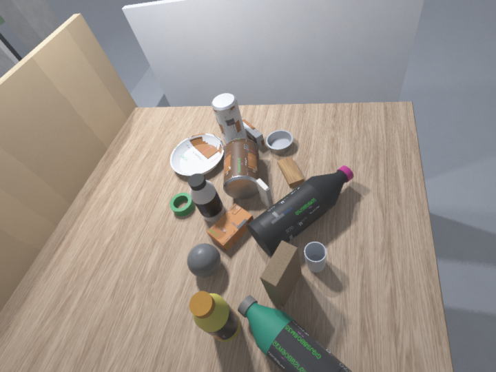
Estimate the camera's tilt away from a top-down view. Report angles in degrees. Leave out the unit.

39

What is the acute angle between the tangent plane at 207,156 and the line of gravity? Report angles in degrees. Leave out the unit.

90

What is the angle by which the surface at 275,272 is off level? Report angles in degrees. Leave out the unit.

0

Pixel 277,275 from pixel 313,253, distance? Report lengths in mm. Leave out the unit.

127

